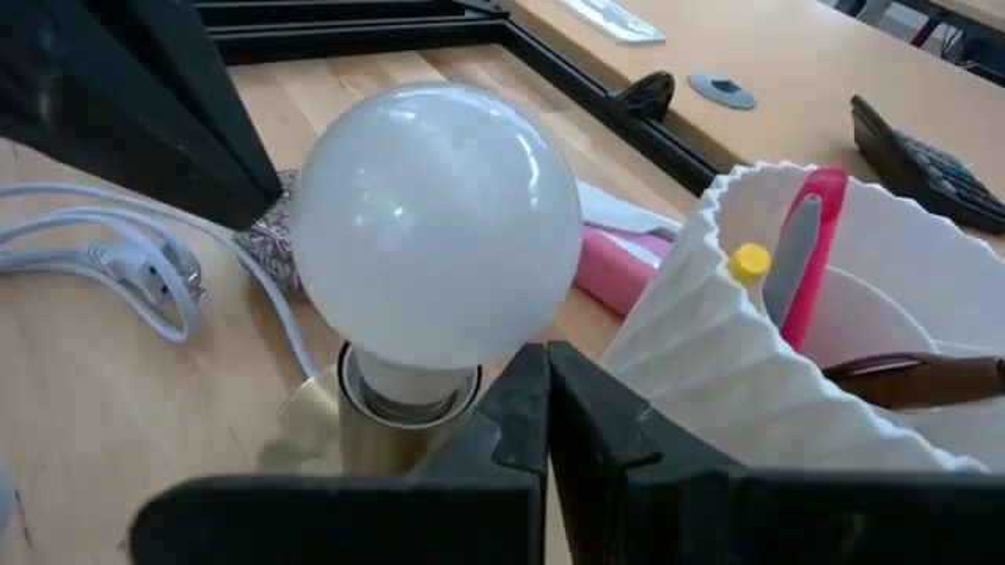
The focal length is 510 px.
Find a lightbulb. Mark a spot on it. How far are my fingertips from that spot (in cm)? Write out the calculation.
Where the fingertips would meet: at (551, 367), depth ~ 10.9 cm
Lightbulb: at (437, 233), depth ~ 8.3 cm
Forward = object depth - fingertip depth = 8.3 - 10.9 = -2.6 cm
Right of the fingertips ~ -2.1 cm
Down from the fingertips ~ -2.6 cm
Total distance = sqrt(forward**2 + right**2 + down**2) = sqrt((-2.6)**2 + (-2.1)**2 + (-2.6)**2) = 4.2 cm
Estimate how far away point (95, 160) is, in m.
0.091
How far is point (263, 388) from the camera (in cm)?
20.6
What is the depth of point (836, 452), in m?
0.110
